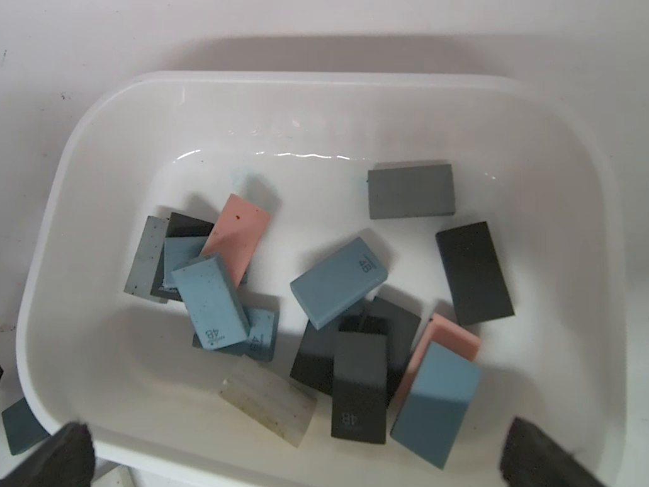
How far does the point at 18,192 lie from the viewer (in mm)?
284

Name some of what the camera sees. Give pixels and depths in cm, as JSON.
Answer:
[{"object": "teal eraser", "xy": [24, 425], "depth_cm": 24.1}, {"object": "shallow white storage box", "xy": [316, 91], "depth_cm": 20.0}]

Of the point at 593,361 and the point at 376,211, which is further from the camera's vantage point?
the point at 376,211

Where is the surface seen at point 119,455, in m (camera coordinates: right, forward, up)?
(-0.084, 0.174, -0.079)

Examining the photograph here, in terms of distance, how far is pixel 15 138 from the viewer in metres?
0.29

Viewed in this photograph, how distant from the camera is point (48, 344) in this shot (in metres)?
0.20

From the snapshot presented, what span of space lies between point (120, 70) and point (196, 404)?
0.22m

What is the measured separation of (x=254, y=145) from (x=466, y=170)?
4.75 inches

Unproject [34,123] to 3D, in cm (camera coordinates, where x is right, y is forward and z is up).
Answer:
(-21.5, 29.2, 8.3)

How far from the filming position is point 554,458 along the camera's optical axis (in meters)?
0.09

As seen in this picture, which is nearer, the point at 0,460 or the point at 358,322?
the point at 358,322

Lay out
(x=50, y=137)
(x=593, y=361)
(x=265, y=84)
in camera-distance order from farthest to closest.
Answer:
1. (x=50, y=137)
2. (x=265, y=84)
3. (x=593, y=361)

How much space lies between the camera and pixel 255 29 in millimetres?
276

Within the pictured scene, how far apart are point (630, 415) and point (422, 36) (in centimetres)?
21.1

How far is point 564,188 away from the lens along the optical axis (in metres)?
0.19

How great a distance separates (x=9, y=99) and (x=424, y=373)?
13.41 inches

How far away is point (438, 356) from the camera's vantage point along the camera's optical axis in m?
0.21

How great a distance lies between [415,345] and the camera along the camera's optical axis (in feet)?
0.74
